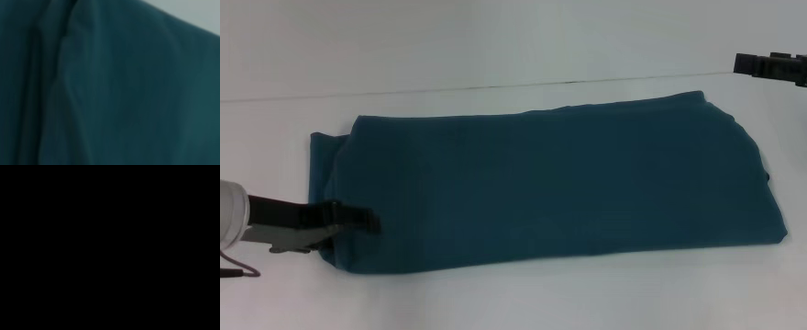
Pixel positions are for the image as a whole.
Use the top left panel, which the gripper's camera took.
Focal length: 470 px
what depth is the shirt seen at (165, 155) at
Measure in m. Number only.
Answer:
0.283
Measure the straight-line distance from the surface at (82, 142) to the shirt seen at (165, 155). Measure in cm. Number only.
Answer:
7.7
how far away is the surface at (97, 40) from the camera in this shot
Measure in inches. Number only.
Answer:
10.1
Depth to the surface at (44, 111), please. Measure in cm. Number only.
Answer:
22.6
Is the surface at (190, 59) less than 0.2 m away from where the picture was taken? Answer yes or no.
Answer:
no
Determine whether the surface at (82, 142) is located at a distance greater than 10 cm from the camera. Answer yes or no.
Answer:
yes
